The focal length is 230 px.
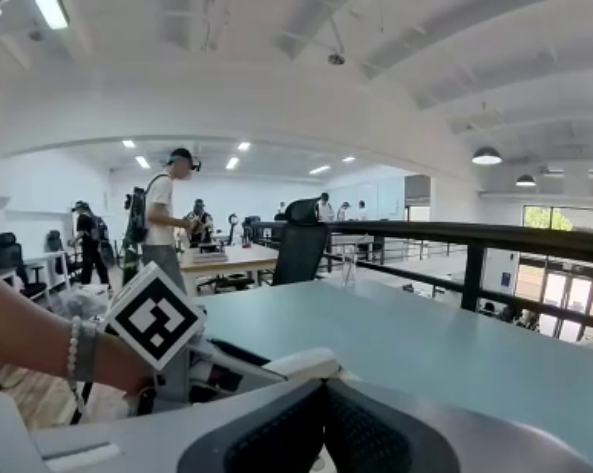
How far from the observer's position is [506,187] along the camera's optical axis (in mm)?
4953

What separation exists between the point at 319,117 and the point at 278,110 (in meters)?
0.690

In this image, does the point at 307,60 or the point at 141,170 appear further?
the point at 141,170

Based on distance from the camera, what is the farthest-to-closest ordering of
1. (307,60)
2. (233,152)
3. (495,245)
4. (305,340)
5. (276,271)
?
(233,152), (307,60), (276,271), (495,245), (305,340)

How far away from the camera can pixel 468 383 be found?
285 millimetres

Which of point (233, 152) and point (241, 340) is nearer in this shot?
point (241, 340)

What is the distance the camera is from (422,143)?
14.815 feet

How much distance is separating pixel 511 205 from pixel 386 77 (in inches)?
199.93

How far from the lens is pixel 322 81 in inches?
139.86

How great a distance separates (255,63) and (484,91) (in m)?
3.847

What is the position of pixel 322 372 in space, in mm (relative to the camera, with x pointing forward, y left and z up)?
(250, -29, -166)

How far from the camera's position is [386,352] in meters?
0.419

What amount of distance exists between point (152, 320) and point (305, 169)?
19.251 ft

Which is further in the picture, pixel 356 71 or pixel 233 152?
pixel 233 152

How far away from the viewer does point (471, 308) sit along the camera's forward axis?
65.4 centimetres

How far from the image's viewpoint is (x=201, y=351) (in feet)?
0.628

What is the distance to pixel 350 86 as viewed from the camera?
375.4cm

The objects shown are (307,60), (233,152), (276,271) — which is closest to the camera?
(276,271)

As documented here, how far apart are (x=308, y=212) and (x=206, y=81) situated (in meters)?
2.924

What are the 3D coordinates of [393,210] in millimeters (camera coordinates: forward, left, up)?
(5359, -2337, 677)

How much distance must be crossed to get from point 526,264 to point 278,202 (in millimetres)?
7624

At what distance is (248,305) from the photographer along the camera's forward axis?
2.413ft

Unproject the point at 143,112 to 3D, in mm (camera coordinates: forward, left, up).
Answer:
(2656, 2011, 1657)
